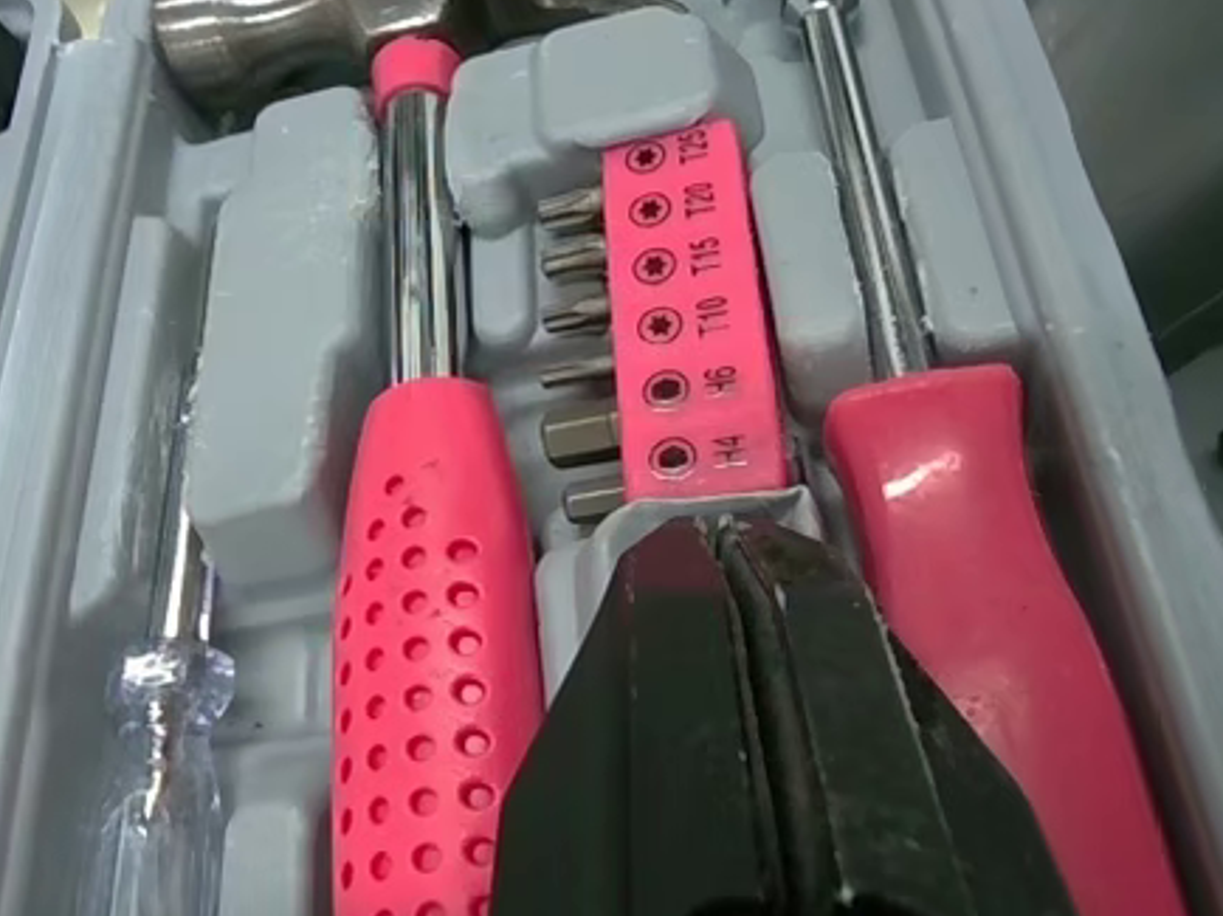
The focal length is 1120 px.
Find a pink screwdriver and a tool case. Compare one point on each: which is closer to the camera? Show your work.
Pink screwdriver: at (438, 672), depth ≈ 10.3 cm
Tool case: at (94, 232), depth ≈ 13.5 cm
Depths: 10.3 < 13.5
Closer: pink screwdriver
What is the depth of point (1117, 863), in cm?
8.3
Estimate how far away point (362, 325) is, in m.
0.126
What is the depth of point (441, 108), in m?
0.138
